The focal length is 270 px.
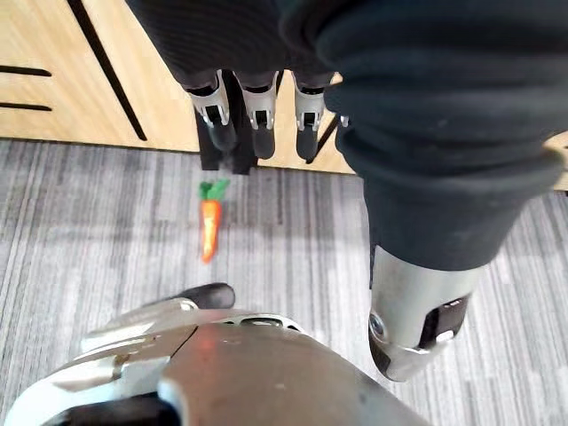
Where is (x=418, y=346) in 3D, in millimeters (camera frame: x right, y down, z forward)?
(36, 36, 77)

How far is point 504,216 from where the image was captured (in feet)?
0.166

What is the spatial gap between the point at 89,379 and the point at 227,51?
8.6 centimetres

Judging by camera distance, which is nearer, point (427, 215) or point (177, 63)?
point (427, 215)

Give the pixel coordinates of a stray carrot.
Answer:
(209,229)

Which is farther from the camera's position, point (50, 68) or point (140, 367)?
point (50, 68)

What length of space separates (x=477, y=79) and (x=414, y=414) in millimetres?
97

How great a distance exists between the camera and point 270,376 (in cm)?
5.5

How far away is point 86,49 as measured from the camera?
149 millimetres

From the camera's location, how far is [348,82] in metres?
0.053

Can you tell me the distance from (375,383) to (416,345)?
0.083ft

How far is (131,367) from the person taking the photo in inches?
2.53

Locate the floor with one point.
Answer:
(98, 209)

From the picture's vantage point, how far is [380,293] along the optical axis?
7.7 cm

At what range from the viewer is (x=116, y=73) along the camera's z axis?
165mm

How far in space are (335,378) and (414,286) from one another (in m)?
0.032

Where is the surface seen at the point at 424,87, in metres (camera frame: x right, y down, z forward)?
(0.020, -0.020, 0.041)

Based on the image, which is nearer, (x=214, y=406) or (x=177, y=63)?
(x=214, y=406)

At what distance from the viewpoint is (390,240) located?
0.211 ft
